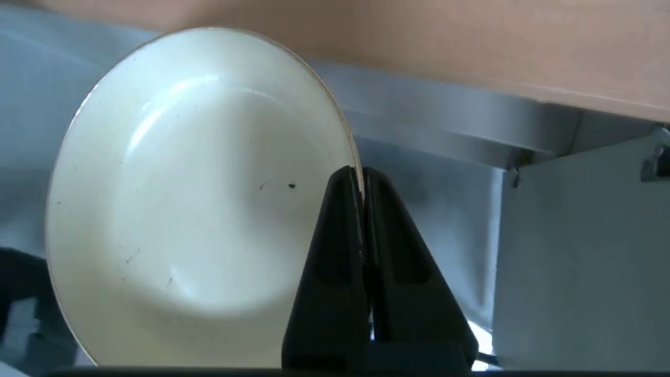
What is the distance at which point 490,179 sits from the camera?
86.3cm

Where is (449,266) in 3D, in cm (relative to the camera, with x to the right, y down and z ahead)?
(30.1, 20.5, 89.9)

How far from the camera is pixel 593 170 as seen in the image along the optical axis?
0.36m

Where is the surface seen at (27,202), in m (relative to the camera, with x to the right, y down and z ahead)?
(-0.510, 0.024, 0.562)

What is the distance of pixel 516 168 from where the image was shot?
0.67 m

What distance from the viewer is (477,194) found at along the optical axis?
871 mm

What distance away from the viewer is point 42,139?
0.55m

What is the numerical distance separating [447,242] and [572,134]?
0.50m

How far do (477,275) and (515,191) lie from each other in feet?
1.08

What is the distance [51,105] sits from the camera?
0.56 meters

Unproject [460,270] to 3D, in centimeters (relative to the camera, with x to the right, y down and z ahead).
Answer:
(32.8, 21.6, 89.5)

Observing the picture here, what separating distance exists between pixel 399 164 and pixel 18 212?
0.79 meters

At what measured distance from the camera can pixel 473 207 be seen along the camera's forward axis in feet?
2.88

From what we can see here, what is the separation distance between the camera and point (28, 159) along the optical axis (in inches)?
21.60

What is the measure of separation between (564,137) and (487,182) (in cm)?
43.0

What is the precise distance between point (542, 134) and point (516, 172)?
0.707 ft

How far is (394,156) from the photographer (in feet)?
3.01
